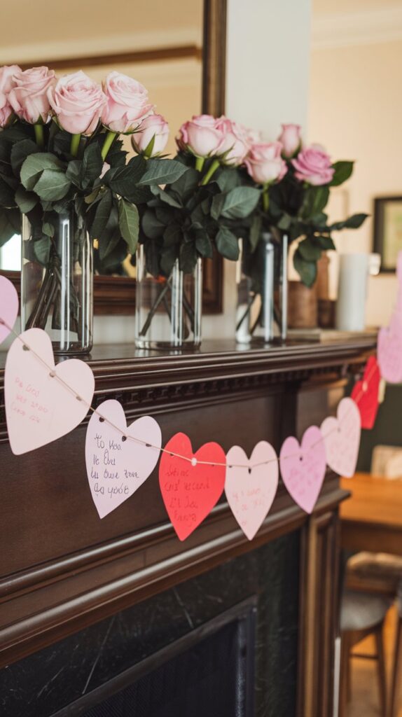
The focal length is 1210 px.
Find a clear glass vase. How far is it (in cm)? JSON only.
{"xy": [58, 281], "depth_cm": 157.4}
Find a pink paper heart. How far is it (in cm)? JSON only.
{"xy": [43, 393], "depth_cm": 146.1}
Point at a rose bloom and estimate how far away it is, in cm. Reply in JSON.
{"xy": [76, 102], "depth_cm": 148.8}
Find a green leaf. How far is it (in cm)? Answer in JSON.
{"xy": [129, 224], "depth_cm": 160.4}
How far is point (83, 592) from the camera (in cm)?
166.7
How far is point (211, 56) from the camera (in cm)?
219.2
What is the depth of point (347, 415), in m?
2.249
